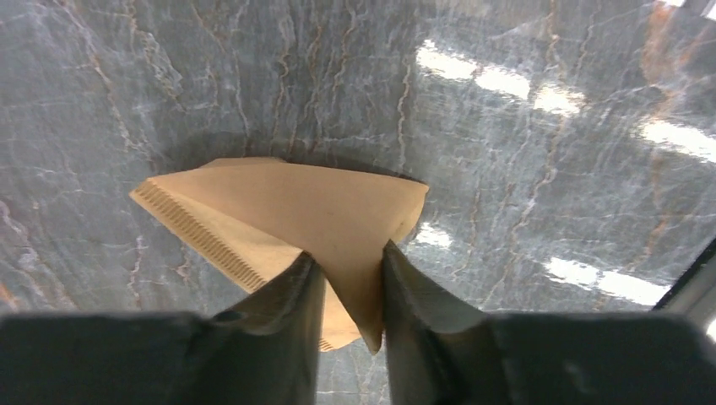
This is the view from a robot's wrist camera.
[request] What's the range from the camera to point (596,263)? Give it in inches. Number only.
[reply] 6.0
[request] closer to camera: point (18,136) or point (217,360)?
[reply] point (217,360)
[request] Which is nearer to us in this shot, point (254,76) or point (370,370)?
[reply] point (254,76)
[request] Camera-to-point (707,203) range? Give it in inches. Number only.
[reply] 5.5
